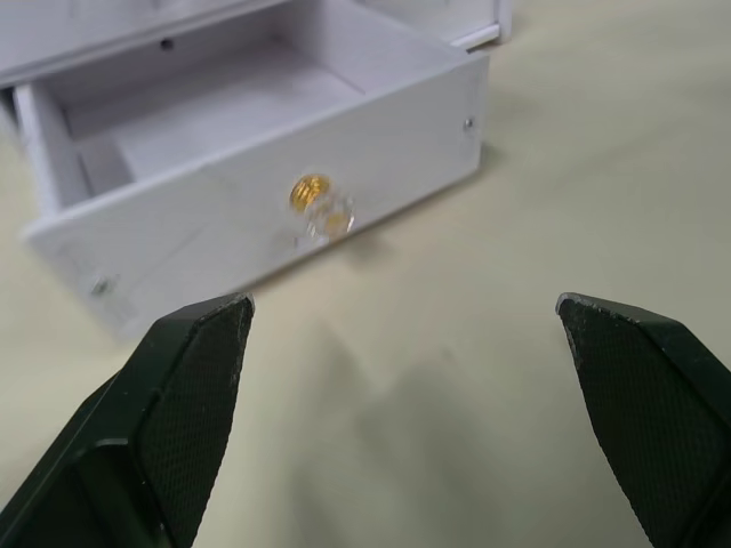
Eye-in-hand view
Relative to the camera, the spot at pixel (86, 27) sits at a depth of 16.8 cm.
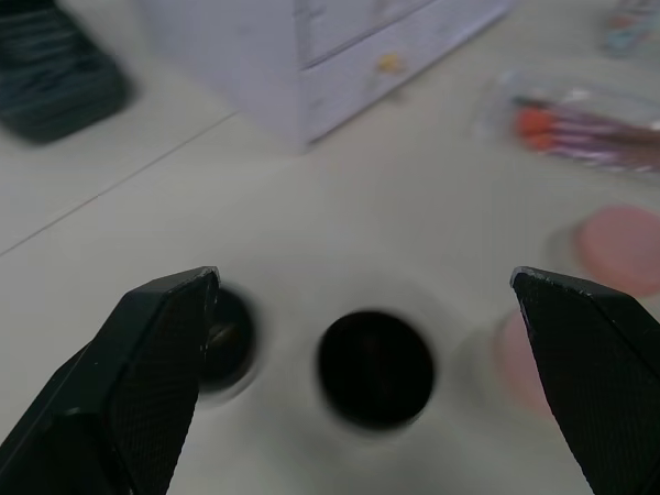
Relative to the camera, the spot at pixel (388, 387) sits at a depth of 17.6 cm.
